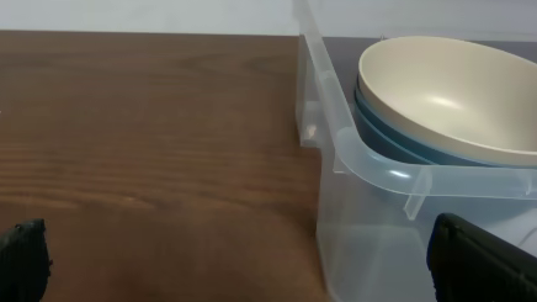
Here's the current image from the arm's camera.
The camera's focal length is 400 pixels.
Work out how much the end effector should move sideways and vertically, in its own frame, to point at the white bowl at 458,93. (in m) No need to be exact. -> Right: 0.21 m; down: 0.09 m
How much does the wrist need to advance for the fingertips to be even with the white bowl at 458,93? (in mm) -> 262 mm
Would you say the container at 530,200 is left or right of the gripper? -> Right
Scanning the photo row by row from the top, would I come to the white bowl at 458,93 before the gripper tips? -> Yes
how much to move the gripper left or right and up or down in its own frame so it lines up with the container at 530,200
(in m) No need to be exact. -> Right: 0.14 m; down: 0.05 m
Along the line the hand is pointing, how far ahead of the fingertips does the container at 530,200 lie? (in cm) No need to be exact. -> 7 cm
